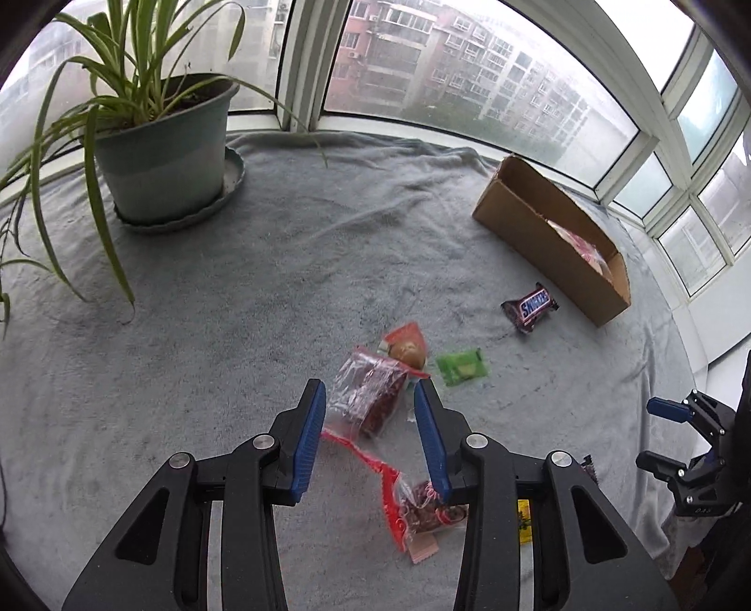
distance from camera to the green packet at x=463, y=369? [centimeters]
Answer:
22 centimeters.
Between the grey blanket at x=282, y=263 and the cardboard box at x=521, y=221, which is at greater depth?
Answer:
The cardboard box.
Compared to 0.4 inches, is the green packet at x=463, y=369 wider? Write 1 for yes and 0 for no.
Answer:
1
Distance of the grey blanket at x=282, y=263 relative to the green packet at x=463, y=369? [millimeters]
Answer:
169 millimeters.
